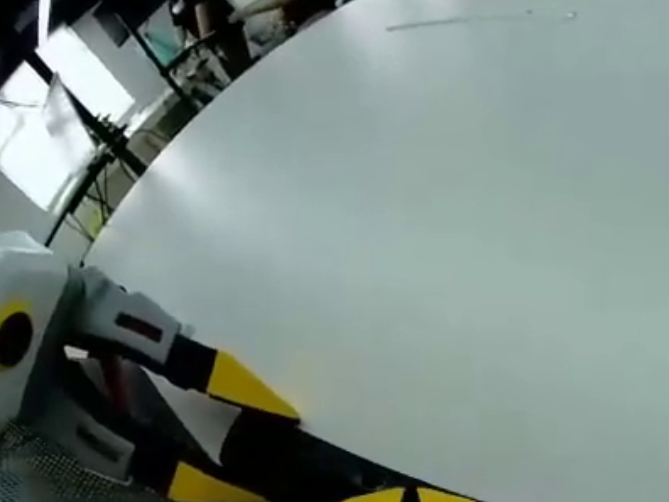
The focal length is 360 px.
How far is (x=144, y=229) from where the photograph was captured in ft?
1.578

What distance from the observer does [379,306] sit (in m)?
0.183

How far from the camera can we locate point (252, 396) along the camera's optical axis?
149 millimetres

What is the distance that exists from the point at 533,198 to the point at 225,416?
22.0cm

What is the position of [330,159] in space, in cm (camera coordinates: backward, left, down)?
(-30.1, 0.6, -7.9)

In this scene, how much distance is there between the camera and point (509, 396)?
0.401 feet

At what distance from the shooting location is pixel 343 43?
57.0cm

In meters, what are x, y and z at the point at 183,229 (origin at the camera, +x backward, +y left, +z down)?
(-0.386, 0.175, -0.031)

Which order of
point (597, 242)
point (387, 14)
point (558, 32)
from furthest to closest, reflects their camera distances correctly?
point (387, 14), point (558, 32), point (597, 242)

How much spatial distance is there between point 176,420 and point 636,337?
274 millimetres

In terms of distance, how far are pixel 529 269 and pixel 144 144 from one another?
2.245 m

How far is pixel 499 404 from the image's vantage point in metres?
0.122

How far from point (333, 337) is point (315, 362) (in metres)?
0.017

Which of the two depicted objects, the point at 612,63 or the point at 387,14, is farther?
the point at 387,14

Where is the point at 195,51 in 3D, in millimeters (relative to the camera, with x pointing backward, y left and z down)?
(-1805, 889, -1226)

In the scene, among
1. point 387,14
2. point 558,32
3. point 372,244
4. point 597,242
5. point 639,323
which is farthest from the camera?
point 387,14

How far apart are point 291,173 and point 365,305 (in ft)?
0.581

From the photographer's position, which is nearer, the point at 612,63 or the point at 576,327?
the point at 576,327

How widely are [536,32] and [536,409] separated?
408 mm

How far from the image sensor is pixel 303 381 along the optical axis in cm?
17.9

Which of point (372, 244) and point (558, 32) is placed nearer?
point (372, 244)

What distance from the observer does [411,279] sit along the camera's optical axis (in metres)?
0.183

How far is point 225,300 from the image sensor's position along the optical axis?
257mm
